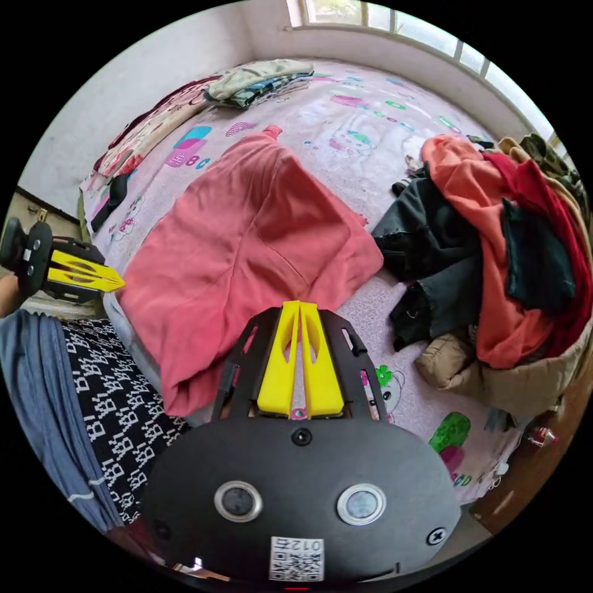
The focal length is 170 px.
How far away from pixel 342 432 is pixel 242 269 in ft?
0.82

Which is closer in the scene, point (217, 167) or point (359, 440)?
point (359, 440)

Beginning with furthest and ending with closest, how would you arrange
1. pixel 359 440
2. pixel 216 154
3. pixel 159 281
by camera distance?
pixel 216 154, pixel 159 281, pixel 359 440

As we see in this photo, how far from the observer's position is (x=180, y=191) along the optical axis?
1.159ft

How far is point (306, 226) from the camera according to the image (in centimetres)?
25.2

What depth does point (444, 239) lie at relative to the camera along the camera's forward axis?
0.836 feet

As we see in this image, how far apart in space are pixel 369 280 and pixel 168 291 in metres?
0.35

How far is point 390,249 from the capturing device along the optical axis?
11.07 inches

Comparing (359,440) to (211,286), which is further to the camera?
(211,286)

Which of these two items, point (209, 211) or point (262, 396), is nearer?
point (262, 396)

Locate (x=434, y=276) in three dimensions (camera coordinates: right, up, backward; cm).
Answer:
(24.6, 4.5, -25.2)

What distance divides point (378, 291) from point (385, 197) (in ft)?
0.72

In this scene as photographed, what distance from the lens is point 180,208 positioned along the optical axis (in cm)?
26.8

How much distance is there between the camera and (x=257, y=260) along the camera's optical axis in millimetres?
252

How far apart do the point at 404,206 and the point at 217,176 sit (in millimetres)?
374

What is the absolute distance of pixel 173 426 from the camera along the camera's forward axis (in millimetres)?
236

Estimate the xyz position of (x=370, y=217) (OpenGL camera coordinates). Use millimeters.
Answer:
(151, 171, -313)

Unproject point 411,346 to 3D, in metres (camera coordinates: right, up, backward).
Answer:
(0.214, -0.084, -0.279)

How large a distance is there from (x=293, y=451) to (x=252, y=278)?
238 millimetres

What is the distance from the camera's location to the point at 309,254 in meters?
0.25

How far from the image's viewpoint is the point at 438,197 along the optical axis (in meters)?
0.27

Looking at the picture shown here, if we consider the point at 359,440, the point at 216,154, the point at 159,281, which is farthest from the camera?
the point at 216,154

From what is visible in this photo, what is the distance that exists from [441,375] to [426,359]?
0.148 ft
